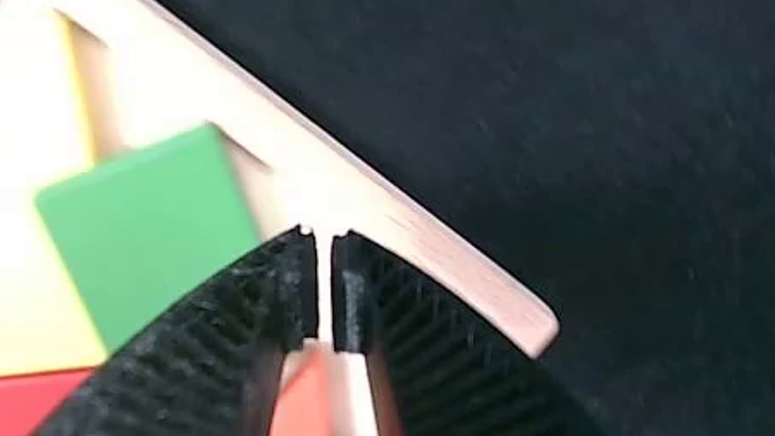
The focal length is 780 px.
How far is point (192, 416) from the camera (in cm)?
8.9
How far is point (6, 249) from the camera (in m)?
0.157
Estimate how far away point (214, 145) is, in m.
0.151
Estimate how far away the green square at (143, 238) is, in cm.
15.5
